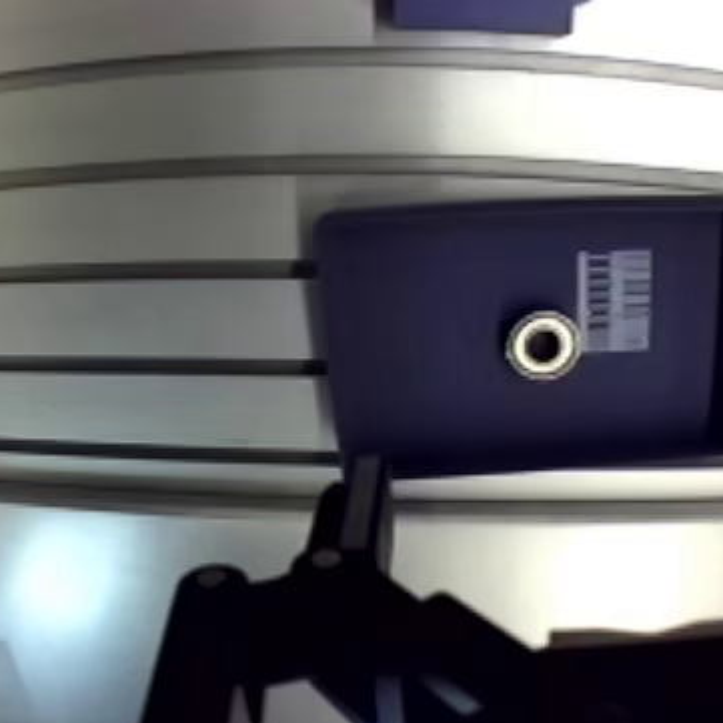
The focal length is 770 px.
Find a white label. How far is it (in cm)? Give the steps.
Position in the image: (609, 273)
Edge pixels: (614, 251), (614, 351)
Span in pixels = 351 - 251 = 100 px
True span ~ 4.9 cm
Distance = focal length * true span / span in pixels = 770 * 4.9 / 100 = 37.7 cm
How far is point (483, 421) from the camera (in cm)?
38.1
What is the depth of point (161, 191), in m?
0.339
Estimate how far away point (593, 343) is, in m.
0.367
